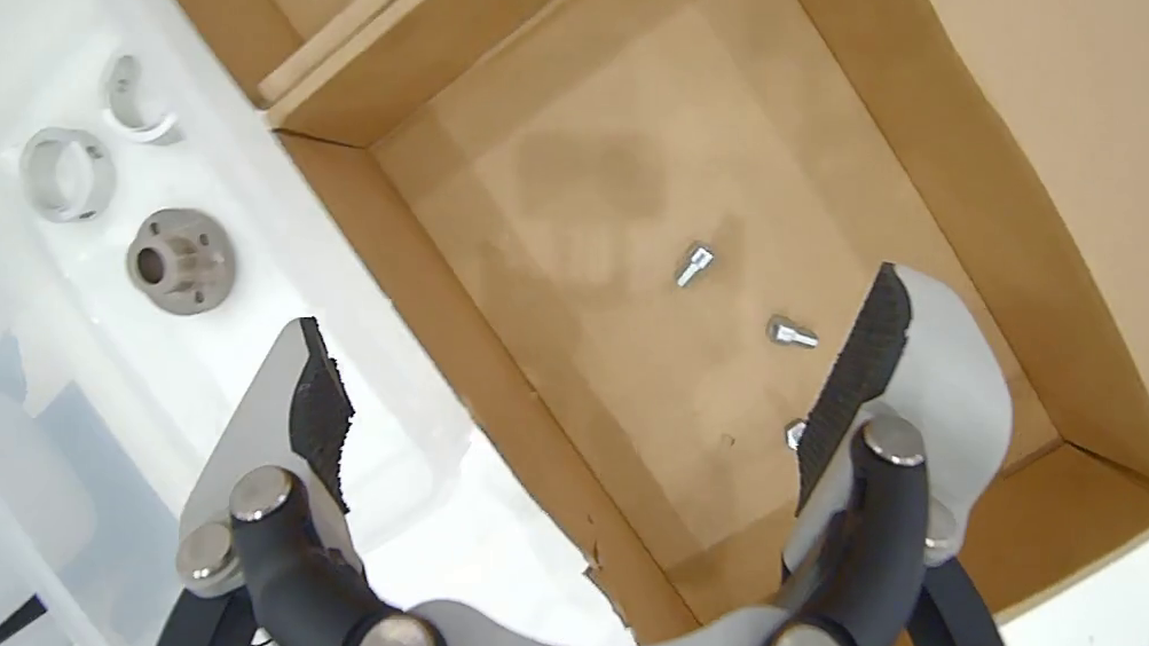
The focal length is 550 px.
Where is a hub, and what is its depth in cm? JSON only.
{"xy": [179, 262], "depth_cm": 26.2}
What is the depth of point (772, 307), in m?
0.258
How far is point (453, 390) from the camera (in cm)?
20.9
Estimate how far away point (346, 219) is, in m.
0.211
